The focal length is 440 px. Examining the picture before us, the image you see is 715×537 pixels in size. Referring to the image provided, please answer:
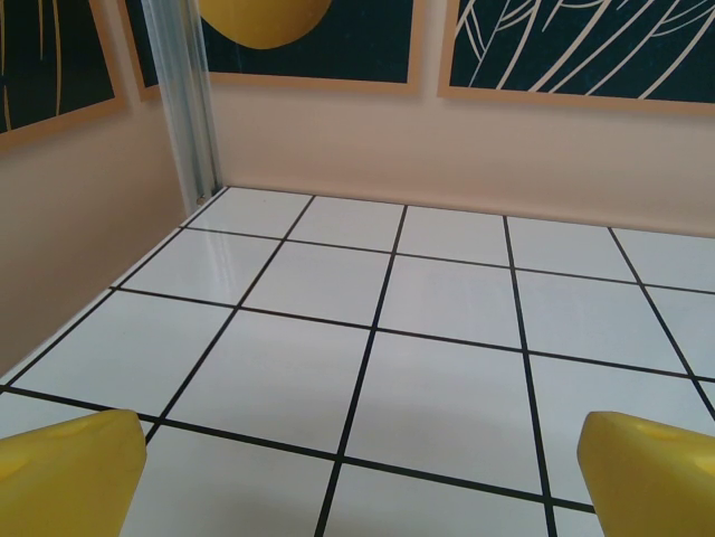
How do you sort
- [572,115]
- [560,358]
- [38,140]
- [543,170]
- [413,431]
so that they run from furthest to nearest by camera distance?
[543,170], [572,115], [38,140], [560,358], [413,431]

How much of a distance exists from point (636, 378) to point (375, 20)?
0.374m

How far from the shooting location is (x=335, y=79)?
457 millimetres

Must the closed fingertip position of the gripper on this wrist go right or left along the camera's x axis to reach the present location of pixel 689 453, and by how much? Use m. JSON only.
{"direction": "right", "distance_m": 0.053}

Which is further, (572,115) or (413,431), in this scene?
(572,115)

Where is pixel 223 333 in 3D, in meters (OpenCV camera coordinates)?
(-0.088, 0.042, 0.296)

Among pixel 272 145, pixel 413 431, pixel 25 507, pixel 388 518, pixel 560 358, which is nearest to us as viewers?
pixel 25 507

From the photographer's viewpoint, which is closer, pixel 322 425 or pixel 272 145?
pixel 322 425

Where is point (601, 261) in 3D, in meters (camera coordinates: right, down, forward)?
(0.212, -0.008, 0.378)

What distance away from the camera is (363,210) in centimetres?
45.3

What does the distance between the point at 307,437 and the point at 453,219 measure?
0.278 metres

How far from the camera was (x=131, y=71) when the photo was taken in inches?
16.36

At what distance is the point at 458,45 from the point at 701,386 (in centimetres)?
34.0

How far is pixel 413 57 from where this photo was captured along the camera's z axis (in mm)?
430

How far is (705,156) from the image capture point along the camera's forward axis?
419mm

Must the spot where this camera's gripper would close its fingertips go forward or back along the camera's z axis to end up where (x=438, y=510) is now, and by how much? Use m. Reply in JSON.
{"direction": "forward", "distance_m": 0.105}

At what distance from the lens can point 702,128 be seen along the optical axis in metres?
0.407

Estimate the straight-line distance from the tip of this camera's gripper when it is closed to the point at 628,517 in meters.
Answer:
0.051

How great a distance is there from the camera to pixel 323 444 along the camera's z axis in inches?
8.93

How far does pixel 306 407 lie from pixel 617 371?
0.192m

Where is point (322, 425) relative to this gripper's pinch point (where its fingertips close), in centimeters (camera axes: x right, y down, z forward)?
(-1.9, 4.9, 14.3)

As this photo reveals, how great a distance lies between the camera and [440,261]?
37.5 centimetres

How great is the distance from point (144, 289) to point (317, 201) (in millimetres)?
200

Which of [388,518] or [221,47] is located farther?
[221,47]

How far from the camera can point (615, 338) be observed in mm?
297

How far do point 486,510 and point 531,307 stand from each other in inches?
6.53

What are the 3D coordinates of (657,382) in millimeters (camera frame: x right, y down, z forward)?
(183, 67, 265)
